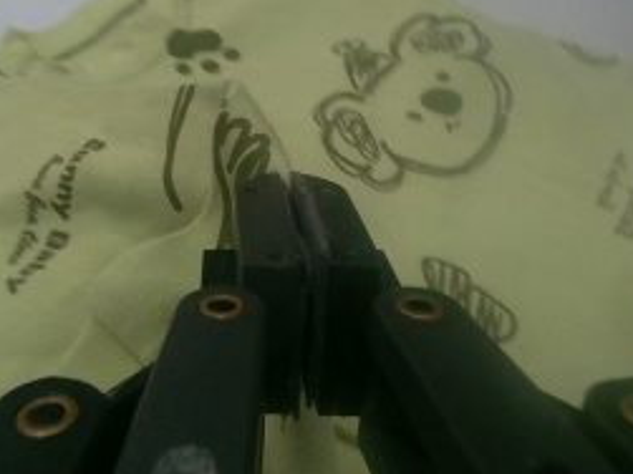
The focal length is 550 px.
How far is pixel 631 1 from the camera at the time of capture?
282 millimetres

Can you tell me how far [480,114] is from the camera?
8.77 inches

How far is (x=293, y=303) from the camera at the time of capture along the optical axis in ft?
0.28

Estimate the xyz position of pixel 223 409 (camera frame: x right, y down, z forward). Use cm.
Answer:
(-1.0, 1.8, 5.7)

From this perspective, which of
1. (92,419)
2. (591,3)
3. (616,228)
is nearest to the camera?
(92,419)

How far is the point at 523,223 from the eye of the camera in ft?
0.63

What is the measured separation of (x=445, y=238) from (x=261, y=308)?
0.12m

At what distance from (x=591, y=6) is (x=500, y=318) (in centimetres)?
18.8

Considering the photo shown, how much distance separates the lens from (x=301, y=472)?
0.12m

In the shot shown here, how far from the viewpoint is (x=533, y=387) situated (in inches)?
2.60

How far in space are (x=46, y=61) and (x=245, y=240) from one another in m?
0.17

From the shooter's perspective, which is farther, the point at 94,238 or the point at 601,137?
the point at 601,137

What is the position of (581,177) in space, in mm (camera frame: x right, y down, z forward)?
(92, -21, 209)

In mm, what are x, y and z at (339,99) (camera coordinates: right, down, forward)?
(8, -54, 216)

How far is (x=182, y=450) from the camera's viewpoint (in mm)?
52

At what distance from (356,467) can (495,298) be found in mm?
72

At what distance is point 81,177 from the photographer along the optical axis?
16.7 cm

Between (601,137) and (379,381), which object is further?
(601,137)

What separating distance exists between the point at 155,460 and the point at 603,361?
14.6 cm

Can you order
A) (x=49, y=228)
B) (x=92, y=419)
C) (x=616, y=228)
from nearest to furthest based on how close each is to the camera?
(x=92, y=419), (x=49, y=228), (x=616, y=228)

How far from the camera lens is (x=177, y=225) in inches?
6.51

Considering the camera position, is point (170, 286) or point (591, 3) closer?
point (170, 286)

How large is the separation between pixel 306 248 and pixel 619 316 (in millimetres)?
119
